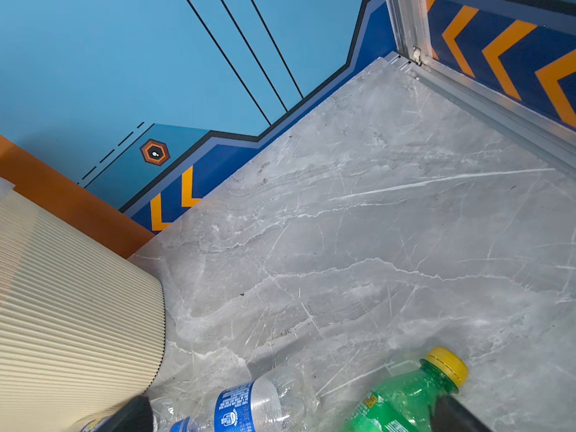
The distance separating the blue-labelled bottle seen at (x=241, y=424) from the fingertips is 189 mm.
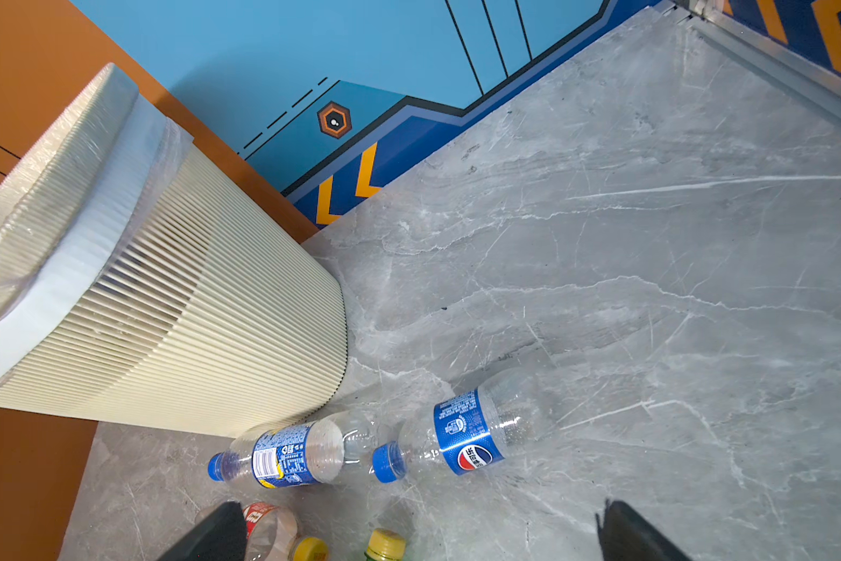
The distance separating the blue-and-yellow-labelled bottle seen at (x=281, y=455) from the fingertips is 308 mm.
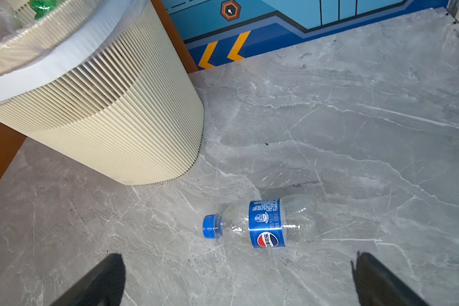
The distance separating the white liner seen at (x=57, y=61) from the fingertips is 254 mm.
